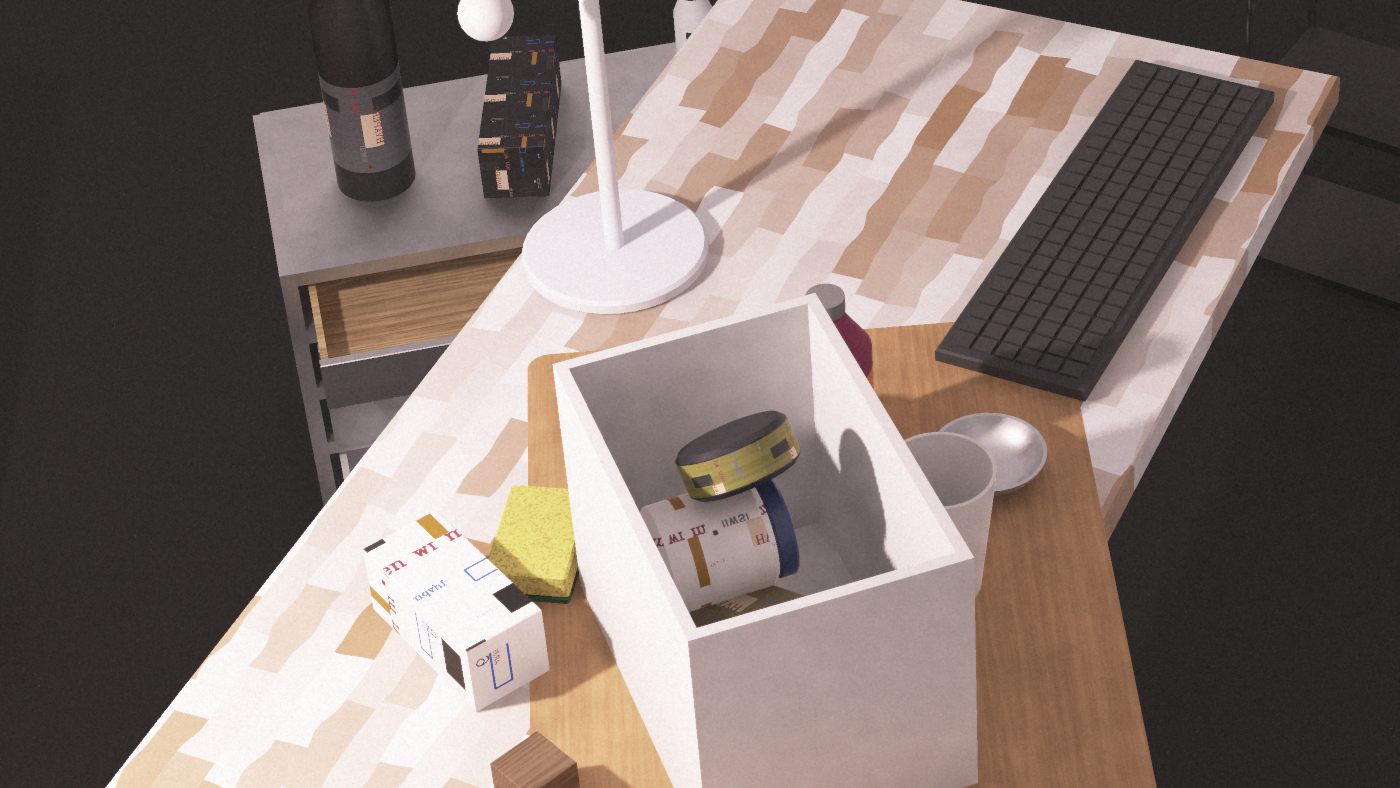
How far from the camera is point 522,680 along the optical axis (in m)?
2.412

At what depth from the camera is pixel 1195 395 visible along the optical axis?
396.6cm

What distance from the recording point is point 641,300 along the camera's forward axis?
2.726 metres

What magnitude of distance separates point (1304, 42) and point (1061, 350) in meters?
1.570

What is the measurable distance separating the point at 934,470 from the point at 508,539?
328 millimetres

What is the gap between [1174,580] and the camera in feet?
12.242

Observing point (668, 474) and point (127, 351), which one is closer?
point (668, 474)

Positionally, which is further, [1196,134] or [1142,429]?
[1196,134]

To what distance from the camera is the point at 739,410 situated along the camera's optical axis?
7.950 ft

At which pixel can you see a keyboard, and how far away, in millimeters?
(1105, 230), 2746 millimeters

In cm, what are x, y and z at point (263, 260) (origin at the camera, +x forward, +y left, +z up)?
(428.7, 56.8, 17.4)

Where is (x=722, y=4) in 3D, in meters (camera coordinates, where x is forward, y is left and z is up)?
(3.065, -0.021, 0.363)

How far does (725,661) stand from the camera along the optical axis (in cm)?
215.3

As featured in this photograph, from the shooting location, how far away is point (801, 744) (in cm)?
222.8

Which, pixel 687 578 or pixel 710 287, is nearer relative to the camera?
pixel 687 578

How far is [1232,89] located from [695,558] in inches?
32.69

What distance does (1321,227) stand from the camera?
417.2cm

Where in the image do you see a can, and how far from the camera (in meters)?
[738,456], 2.281 meters

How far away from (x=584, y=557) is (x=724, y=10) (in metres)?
0.787
